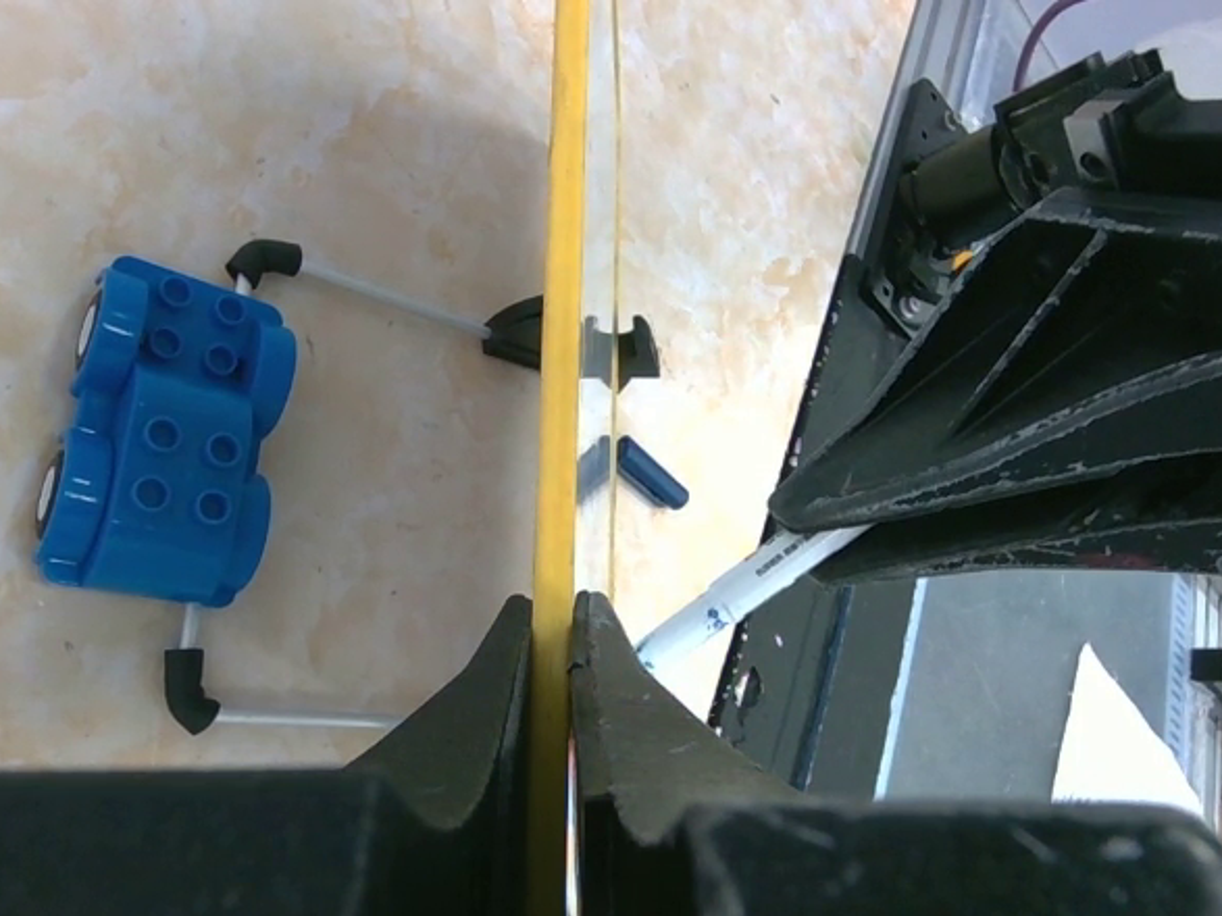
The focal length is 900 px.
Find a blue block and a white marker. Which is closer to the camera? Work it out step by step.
Blue block: pixel (155, 525), depth ≈ 23.1 cm
White marker: pixel (794, 552), depth ≈ 18.6 cm
Compare the depths: 18.6 < 23.1
Closer: white marker
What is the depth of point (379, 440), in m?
0.32
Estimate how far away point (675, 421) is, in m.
0.41
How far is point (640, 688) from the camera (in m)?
0.11
